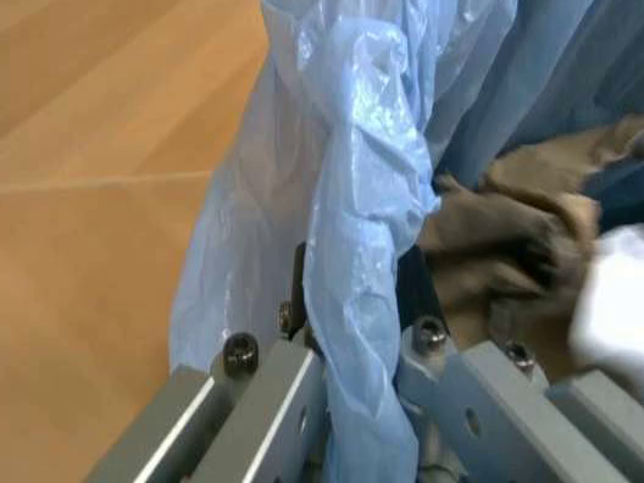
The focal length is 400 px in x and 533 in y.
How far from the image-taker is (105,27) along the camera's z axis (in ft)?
2.019

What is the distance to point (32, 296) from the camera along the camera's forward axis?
43.3 centimetres

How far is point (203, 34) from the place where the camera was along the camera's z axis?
2.104 ft

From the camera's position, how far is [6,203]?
472mm

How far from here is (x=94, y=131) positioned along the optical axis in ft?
1.746

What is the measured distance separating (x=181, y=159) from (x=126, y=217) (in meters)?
0.094

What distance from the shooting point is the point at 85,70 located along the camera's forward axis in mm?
574

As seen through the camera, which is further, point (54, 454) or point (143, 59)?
point (143, 59)

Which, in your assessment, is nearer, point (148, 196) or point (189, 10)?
point (148, 196)

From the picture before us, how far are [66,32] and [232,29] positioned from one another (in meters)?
0.252

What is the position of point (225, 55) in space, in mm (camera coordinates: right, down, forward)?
(-155, -224, 630)

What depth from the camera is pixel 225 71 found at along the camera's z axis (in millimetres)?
616

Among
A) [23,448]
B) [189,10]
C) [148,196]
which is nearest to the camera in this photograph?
[23,448]

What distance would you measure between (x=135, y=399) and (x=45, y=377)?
94 mm

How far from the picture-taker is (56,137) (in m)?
0.520

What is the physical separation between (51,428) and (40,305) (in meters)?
0.105

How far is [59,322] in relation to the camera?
0.427 metres

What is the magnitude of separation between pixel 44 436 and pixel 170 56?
426 mm

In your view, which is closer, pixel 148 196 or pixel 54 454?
pixel 54 454

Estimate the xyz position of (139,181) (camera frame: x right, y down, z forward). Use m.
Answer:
(-0.238, -0.059, 0.512)

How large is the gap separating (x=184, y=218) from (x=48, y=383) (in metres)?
0.194

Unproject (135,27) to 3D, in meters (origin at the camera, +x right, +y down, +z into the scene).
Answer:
(-0.299, -0.258, 0.626)

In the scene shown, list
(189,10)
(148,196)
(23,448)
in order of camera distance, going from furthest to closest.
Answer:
(189,10) > (148,196) > (23,448)
